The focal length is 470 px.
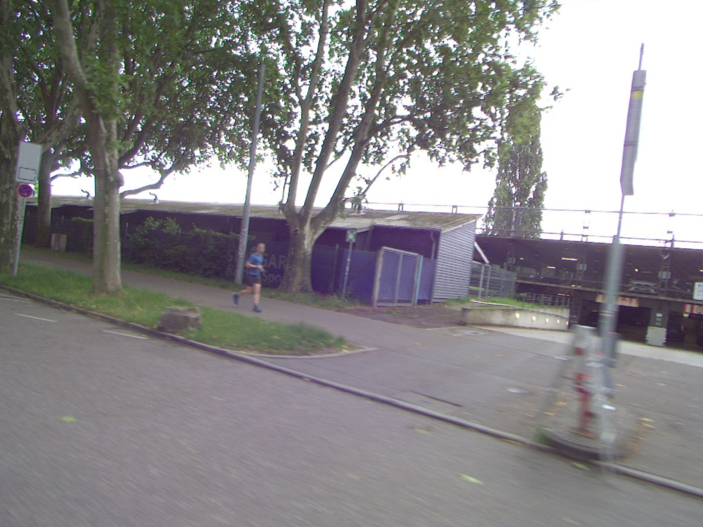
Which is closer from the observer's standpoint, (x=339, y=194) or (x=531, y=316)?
(x=339, y=194)

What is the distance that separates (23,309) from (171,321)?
11.9 ft

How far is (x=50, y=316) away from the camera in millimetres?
9812

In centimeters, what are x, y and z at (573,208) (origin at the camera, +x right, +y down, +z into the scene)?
(1527, -363, 3106)

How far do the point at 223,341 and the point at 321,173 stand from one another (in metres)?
11.1

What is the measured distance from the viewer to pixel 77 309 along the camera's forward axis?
10903 mm

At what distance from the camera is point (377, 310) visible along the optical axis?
1688cm

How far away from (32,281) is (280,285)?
8686mm

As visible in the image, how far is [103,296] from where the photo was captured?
1253 centimetres

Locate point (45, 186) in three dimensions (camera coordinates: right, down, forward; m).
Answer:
(-19.03, -4.56, 31.04)

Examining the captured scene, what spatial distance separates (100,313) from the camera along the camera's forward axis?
1052 centimetres

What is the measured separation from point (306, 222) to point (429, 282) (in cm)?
656

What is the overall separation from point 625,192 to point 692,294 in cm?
2833

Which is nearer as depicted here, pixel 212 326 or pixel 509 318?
pixel 212 326

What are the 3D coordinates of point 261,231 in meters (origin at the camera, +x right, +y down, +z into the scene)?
(-5.31, -1.80, 28.50)

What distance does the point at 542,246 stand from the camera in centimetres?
3464

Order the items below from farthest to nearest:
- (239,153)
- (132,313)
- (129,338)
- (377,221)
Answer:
(239,153)
(377,221)
(132,313)
(129,338)

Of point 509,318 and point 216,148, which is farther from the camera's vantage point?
point 216,148

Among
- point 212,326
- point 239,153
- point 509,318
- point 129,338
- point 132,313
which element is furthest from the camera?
point 239,153

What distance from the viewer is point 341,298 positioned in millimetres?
16999

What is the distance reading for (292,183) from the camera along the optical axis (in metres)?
19.2

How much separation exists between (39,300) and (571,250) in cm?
3359

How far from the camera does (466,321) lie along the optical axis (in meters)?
15.8
